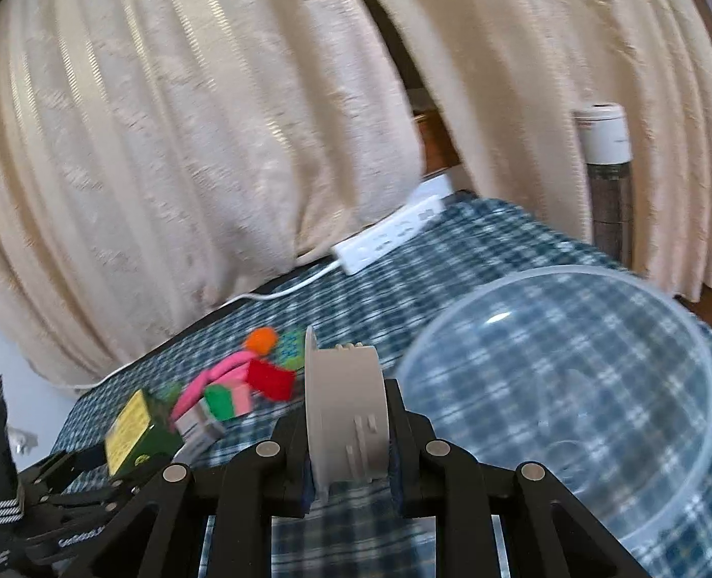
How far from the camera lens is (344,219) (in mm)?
455

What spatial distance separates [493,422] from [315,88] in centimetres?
49.5

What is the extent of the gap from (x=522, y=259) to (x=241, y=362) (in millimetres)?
351

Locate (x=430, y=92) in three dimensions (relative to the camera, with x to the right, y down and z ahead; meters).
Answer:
(0.119, -0.318, 0.426)

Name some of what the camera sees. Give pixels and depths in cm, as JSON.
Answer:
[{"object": "tall canister", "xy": [603, 178], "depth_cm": 40.2}, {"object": "grey round spool", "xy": [344, 407], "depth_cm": 9.0}, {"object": "bowl", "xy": [557, 270], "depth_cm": 23.0}]

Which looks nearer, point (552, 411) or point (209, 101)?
point (552, 411)

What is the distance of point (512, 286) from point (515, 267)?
0.245 ft

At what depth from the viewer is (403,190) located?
434 millimetres

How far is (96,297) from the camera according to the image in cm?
51.3

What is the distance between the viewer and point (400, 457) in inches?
2.94

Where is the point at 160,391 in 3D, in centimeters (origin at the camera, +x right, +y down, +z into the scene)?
(-32.9, 16.6, 43.3)

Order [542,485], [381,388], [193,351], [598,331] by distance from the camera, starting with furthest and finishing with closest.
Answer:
1. [193,351]
2. [598,331]
3. [381,388]
4. [542,485]

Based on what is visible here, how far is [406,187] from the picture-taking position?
0.435m

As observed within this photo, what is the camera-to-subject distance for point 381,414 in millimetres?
89

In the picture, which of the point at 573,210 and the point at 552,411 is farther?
the point at 573,210

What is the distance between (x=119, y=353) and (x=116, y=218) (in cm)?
36.2

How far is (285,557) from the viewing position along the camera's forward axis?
15.0 cm

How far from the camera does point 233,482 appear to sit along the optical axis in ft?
0.200
